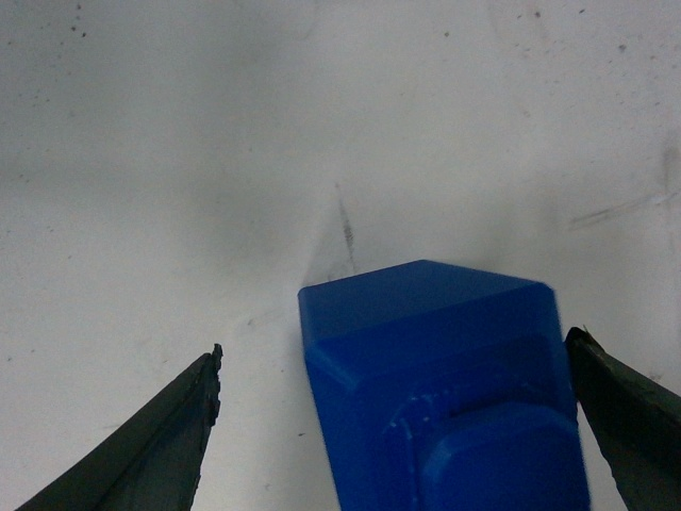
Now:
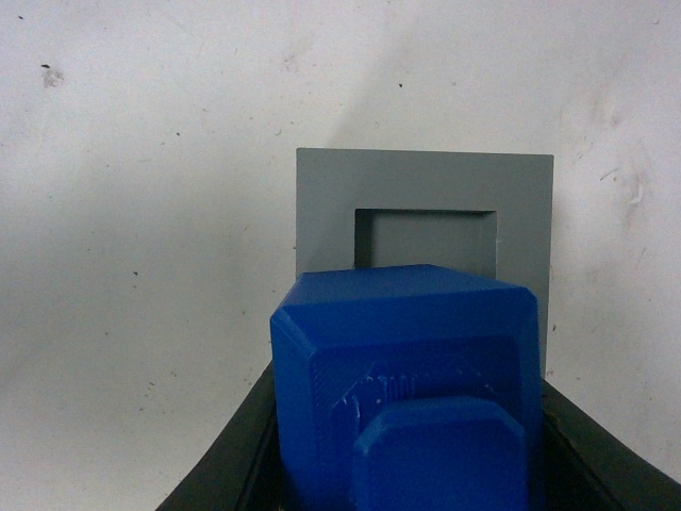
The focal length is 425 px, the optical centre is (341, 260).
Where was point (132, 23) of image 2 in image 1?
out of view
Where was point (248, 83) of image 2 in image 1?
out of view
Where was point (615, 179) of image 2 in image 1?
out of view
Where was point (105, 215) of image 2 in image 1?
out of view
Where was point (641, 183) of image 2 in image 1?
out of view
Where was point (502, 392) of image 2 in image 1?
on the gripper
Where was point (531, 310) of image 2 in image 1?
on the gripper
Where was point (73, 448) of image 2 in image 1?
out of view
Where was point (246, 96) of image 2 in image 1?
out of view
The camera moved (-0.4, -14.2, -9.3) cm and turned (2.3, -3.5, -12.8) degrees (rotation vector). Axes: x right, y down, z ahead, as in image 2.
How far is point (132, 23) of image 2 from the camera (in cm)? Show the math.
Same point in image 1: out of view, so can't triangulate
Depth by eye ~ 21.2 cm
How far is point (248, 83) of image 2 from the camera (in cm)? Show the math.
Same point in image 1: out of view, so can't triangulate
Depth by eye ~ 21.8 cm
